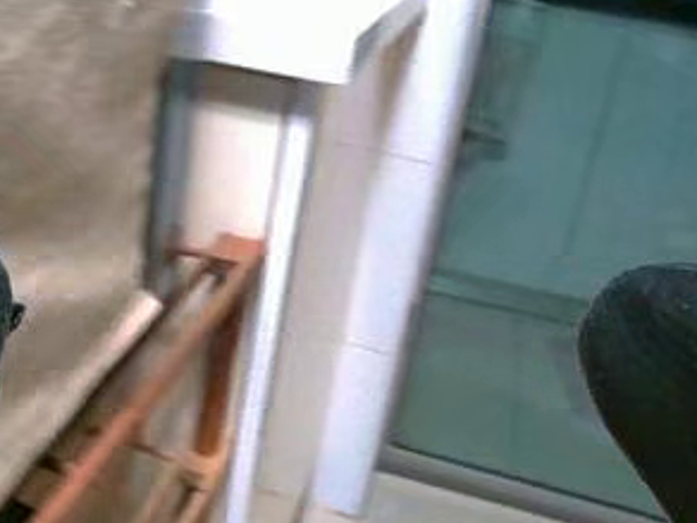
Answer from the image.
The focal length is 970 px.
> depth check: the surface at (323,483) beyond the surface at (144,94)?
Yes
> What's the length of the vector from the surface at (144,94) to the surface at (667,342)?
Around 0.384 m
> is the surface at (667,342) behind the surface at (1,134) depth-wise
No
> What distance separates the surface at (263,82) from the camera?
Around 0.674 m
> Depth of the surface at (359,340) from the viewer?
Around 1.238 m
> How far into the scene is the surface at (249,127), counting from the camera?
Around 0.685 m
